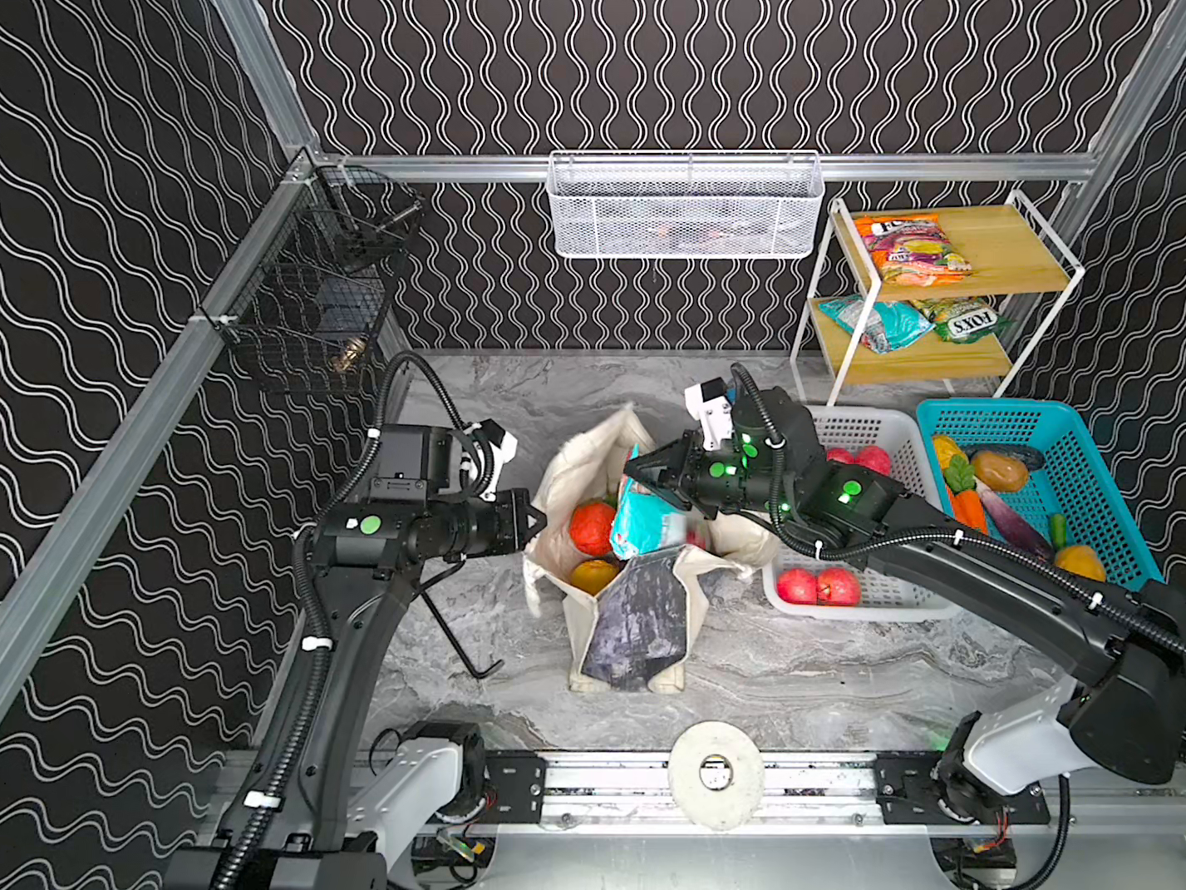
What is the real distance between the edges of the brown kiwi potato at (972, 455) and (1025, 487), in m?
0.096
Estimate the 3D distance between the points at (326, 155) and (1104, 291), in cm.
120.3
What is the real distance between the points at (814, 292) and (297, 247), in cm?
83.5
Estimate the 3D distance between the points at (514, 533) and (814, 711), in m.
0.483
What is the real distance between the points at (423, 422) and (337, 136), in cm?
47.7
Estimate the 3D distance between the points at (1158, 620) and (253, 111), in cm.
114.2
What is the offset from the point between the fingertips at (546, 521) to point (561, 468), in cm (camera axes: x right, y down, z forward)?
1.3, -6.1, 2.9
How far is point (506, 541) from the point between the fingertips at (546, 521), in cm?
10.6
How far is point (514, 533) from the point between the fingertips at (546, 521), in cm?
10.9
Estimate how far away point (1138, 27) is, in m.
0.817
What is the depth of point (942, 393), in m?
1.181
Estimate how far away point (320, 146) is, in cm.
93.9
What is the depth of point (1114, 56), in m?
0.845
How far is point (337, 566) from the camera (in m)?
0.476
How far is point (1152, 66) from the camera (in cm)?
82.3
